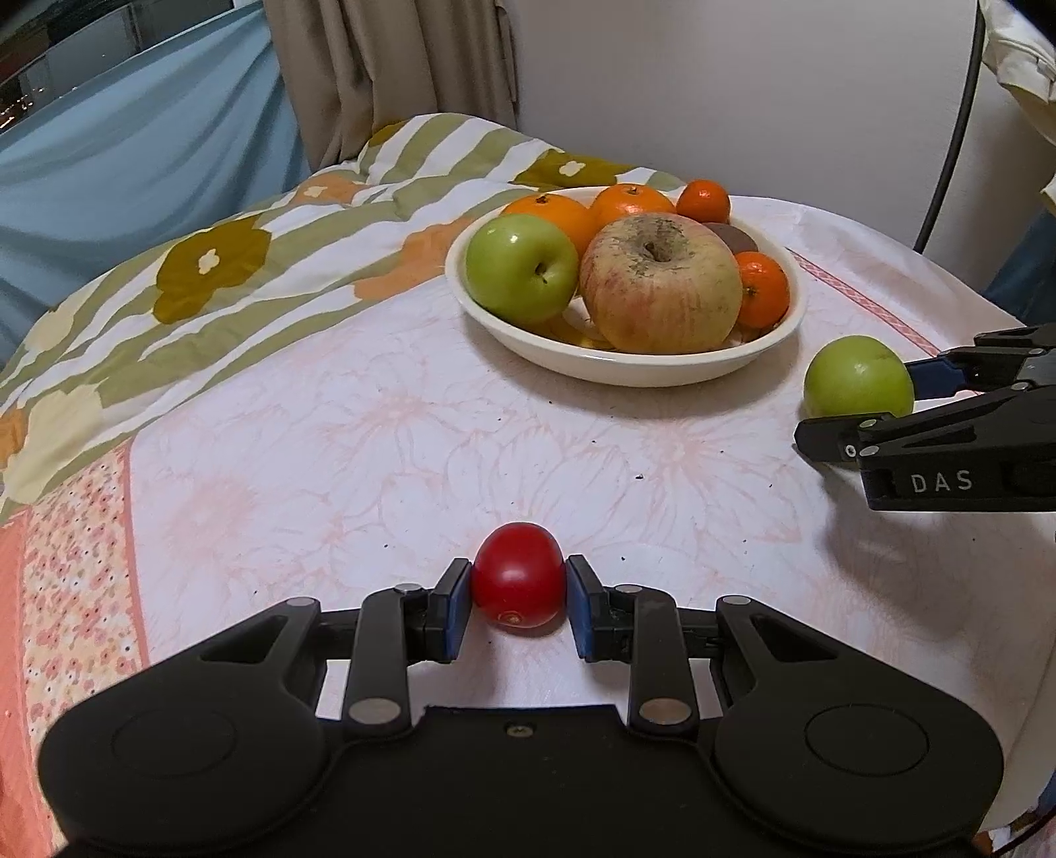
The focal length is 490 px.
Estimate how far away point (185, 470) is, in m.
0.216
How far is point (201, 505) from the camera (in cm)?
20.1
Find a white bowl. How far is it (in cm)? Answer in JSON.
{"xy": [592, 364], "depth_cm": 19.4}
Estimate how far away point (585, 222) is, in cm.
25.0
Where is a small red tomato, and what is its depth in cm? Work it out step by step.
Pixel: (519, 567)
Edge pixels: (518, 522), (518, 627)
Apparent span = 627 − 522 = 105 px
Physical span ≈ 3.2 cm
Distance from the camera = focal length × physical span ÷ apparent span = 490 × 3.2 ÷ 105 = 14.9 cm
